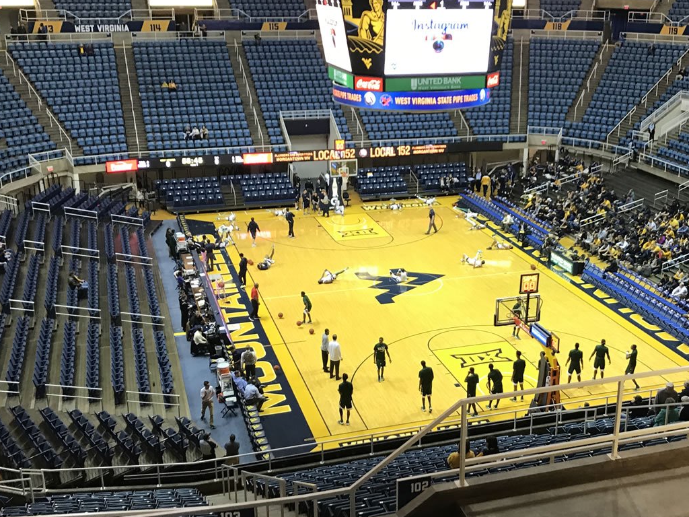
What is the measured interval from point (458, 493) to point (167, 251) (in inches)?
938

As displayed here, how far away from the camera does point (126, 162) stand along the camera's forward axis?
115ft

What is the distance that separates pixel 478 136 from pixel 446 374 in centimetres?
2146

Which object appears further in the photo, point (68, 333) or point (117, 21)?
point (117, 21)

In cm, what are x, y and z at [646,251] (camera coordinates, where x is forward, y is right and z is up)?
(2665, 1032, 25)

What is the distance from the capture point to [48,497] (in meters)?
13.0

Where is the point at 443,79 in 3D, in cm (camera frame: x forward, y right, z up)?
(1952, 242, 433)

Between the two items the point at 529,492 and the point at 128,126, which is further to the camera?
the point at 128,126

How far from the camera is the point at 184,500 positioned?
11.7m

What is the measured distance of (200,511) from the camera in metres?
6.99

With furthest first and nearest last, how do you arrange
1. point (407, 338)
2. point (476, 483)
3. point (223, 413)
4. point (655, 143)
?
point (655, 143) → point (407, 338) → point (223, 413) → point (476, 483)

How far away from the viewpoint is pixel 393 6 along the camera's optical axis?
719 inches

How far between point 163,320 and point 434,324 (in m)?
7.70

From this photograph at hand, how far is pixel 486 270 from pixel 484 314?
167 inches

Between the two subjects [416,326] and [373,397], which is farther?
[416,326]

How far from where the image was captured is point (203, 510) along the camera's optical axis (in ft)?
22.7

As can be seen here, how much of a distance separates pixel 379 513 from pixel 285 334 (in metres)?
13.6

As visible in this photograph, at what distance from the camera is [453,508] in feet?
24.0

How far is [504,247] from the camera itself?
30.2 metres

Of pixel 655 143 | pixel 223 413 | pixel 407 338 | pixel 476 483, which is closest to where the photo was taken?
pixel 476 483

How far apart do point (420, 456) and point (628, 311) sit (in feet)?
42.1

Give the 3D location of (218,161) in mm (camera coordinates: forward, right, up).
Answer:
(36095, -5502, 4257)

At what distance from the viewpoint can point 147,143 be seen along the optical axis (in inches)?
1436
